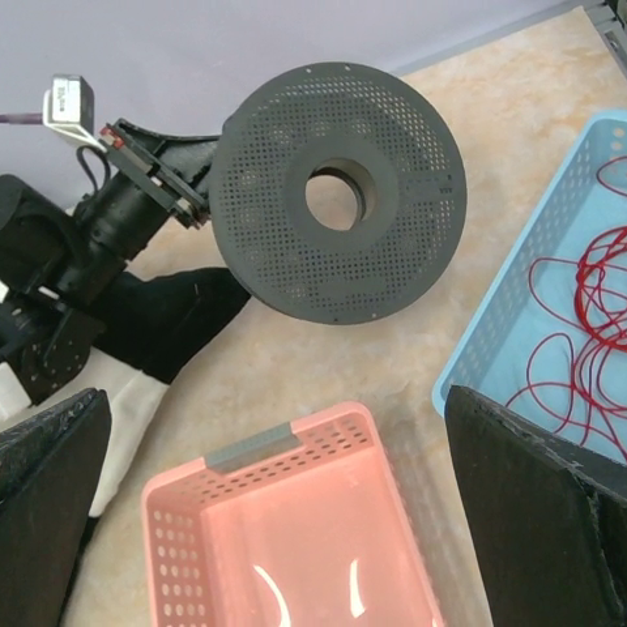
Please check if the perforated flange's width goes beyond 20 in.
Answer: nope
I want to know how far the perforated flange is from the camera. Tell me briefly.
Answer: 16.8 in, roughly.
